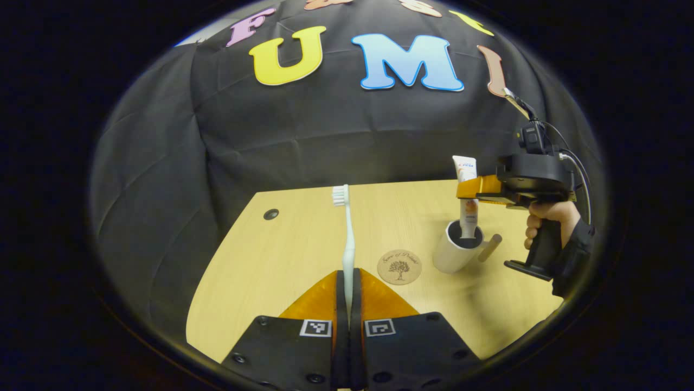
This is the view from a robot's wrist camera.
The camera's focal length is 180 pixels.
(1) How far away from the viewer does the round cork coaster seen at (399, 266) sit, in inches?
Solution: 15 in
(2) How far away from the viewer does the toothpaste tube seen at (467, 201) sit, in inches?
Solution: 11 in
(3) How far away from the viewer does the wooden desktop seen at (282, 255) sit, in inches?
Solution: 18 in
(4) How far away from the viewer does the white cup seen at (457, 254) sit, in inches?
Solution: 11 in
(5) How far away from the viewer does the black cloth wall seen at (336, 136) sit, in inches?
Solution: 25 in
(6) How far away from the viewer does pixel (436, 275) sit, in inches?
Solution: 13 in
